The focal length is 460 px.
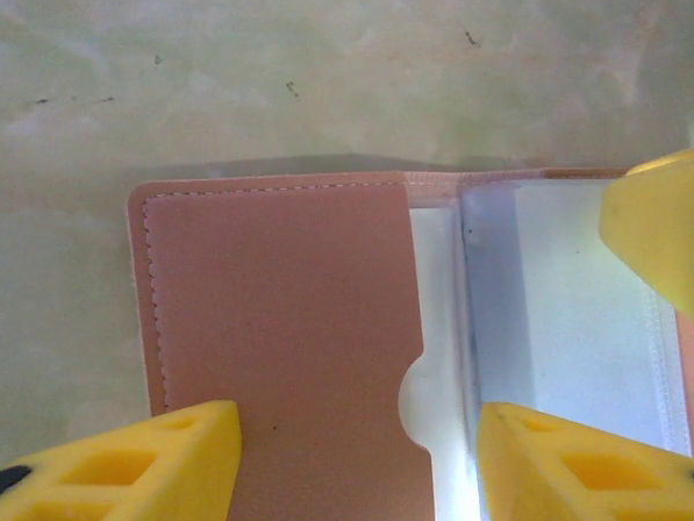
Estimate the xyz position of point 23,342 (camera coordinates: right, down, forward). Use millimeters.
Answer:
(-62, 16, 87)

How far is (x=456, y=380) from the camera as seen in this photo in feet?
0.385

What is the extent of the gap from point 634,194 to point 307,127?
0.241 feet

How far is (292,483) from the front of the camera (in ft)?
0.324

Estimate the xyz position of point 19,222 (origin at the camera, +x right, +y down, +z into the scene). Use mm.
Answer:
(-63, -7, 87)

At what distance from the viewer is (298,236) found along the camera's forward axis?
0.100 meters

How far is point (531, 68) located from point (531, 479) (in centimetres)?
11.0

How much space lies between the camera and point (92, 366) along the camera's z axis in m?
0.091

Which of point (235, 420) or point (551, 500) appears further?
point (235, 420)

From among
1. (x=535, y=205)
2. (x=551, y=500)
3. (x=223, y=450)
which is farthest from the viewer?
(x=535, y=205)

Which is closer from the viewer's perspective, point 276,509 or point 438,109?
point 276,509

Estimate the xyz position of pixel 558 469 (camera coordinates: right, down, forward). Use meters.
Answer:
(0.030, 0.029, 0.064)

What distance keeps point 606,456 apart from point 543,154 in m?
0.086

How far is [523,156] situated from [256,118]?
0.074m

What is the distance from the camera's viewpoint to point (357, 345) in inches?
4.04

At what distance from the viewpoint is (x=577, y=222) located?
12.0 cm

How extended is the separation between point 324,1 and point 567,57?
0.246 ft

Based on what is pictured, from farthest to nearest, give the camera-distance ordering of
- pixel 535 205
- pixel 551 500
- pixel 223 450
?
1. pixel 535 205
2. pixel 223 450
3. pixel 551 500

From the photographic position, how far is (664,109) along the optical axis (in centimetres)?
14.5

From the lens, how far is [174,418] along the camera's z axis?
0.082 metres

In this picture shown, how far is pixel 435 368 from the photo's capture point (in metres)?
0.116

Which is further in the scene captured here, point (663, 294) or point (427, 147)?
point (427, 147)
